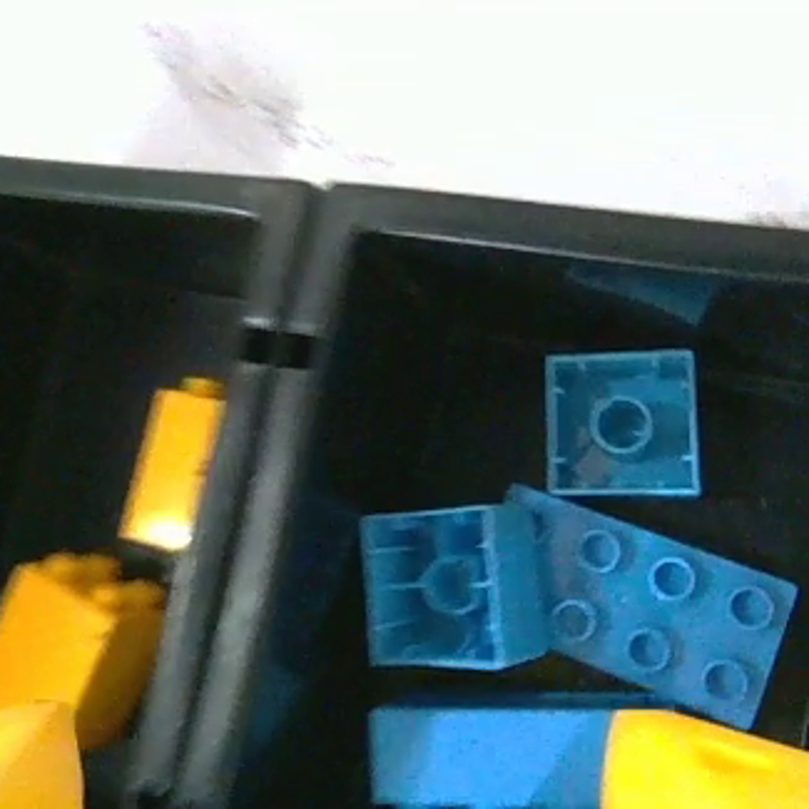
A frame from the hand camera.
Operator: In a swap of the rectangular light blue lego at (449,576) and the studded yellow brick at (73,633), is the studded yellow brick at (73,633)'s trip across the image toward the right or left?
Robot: Right
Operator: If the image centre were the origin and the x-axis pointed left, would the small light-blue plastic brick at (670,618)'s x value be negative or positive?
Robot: Negative
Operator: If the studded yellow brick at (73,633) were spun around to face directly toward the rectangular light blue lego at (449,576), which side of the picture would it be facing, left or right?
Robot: Right
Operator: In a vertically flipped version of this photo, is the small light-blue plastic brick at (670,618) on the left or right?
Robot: Right
